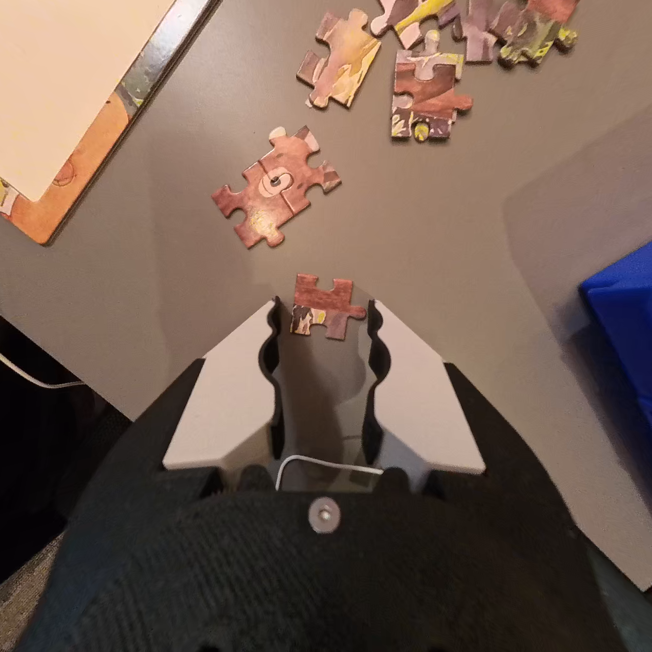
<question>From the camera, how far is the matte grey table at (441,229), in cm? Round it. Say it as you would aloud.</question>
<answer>fifteen centimetres</answer>
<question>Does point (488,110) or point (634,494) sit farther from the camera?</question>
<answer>point (634,494)</answer>
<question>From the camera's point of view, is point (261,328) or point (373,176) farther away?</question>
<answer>point (373,176)</answer>
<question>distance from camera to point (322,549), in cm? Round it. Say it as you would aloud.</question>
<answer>five centimetres</answer>
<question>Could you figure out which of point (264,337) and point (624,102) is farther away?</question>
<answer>point (624,102)</answer>
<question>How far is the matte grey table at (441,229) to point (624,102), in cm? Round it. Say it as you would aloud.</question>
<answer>eleven centimetres</answer>
